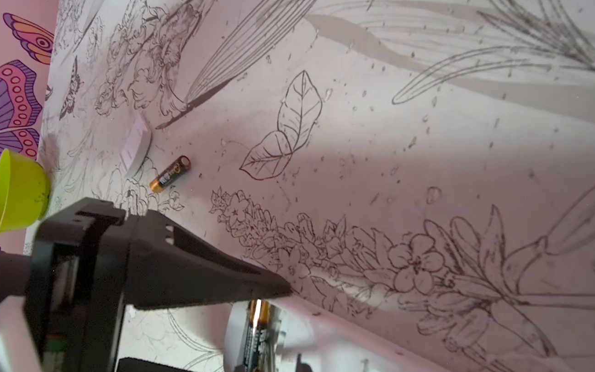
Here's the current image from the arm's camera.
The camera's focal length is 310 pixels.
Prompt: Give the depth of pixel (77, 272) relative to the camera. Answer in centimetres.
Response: Roughly 9.8 centimetres from the viewpoint.

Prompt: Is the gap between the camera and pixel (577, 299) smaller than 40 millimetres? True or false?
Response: false

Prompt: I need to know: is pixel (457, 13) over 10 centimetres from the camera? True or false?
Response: true

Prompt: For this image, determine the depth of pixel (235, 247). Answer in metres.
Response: Approximately 0.188 metres.

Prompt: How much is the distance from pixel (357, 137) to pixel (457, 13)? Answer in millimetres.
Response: Best guess: 58 millimetres.

